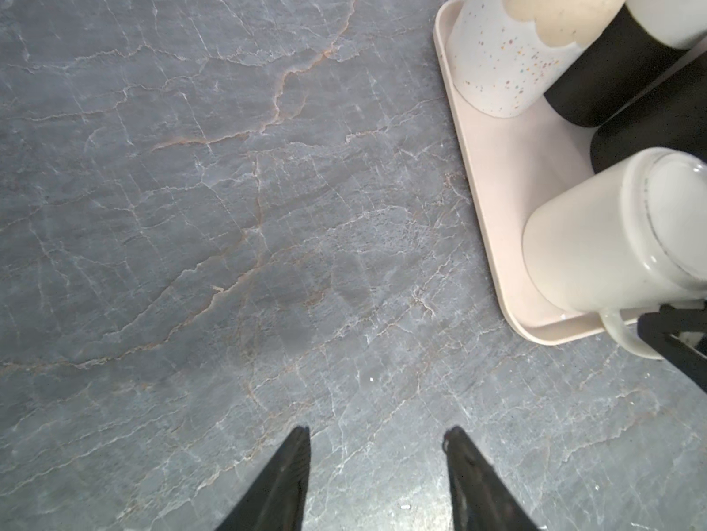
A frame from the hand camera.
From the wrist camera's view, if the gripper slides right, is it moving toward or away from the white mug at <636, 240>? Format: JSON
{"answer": "toward"}
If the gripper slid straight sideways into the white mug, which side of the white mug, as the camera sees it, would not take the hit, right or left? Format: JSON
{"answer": "right"}
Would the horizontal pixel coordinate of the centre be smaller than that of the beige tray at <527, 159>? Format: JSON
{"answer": "yes"}
